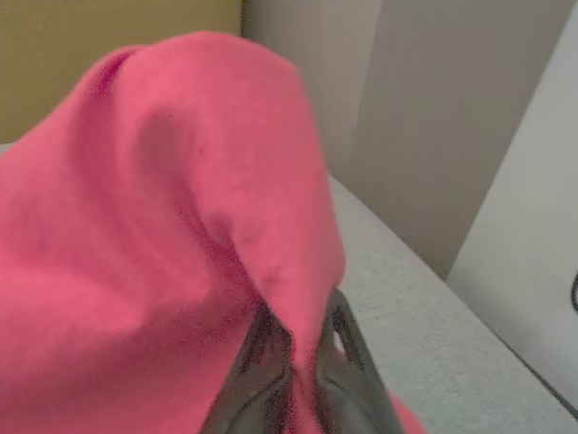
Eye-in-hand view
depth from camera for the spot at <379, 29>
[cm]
I'd say 35.3 centimeters.
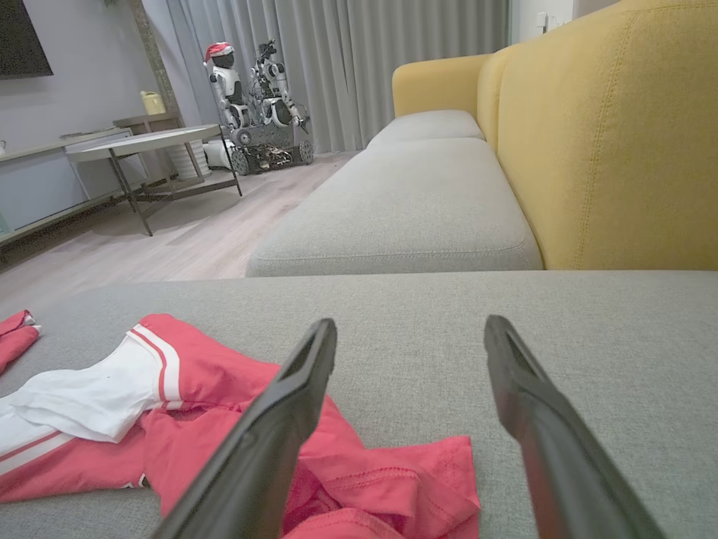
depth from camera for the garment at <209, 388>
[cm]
I'd say 29.9 centimeters.
